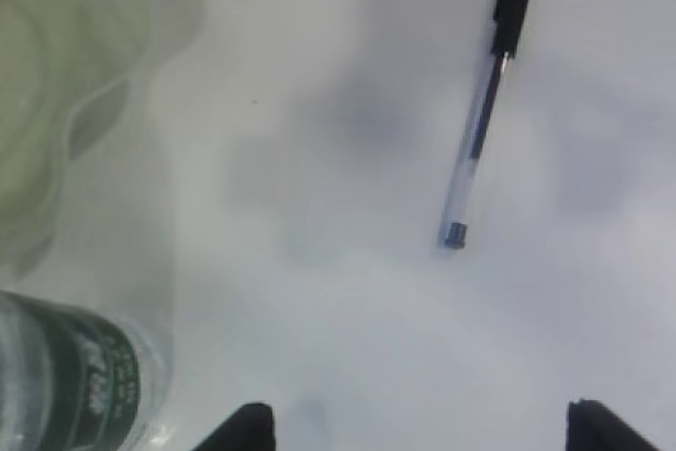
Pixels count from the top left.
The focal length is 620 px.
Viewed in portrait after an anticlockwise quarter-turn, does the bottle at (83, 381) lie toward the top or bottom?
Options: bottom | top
bottom
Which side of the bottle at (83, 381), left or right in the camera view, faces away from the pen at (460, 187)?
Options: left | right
left
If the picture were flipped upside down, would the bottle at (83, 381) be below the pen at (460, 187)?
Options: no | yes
no
